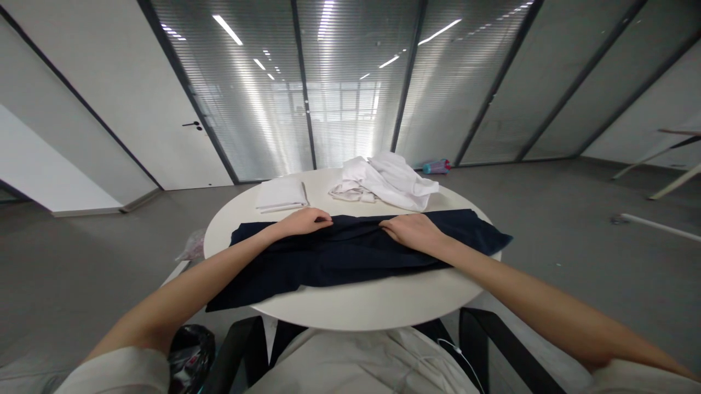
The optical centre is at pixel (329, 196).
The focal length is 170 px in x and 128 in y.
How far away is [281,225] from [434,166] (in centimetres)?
270.6

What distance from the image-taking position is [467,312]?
41.1 cm

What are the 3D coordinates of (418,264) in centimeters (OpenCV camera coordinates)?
(15.8, 16.0, 30.9)

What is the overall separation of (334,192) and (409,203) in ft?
0.79

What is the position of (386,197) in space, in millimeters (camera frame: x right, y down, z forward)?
(174, 3, 537)

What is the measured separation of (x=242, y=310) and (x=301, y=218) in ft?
1.02

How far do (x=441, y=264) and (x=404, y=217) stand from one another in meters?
0.12

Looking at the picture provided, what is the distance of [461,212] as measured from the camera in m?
0.48

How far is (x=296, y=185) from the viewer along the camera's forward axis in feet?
2.15

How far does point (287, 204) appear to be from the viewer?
1.801 ft

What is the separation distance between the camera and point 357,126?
263.03 inches

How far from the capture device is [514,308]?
243mm

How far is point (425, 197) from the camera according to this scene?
50.2cm

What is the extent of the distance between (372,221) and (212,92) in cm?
227.8

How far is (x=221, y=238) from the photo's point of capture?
440 mm

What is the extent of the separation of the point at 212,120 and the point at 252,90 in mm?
1923

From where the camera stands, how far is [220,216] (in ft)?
1.72

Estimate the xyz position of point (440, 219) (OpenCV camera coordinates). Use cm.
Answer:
(28.2, 7.5, 44.3)
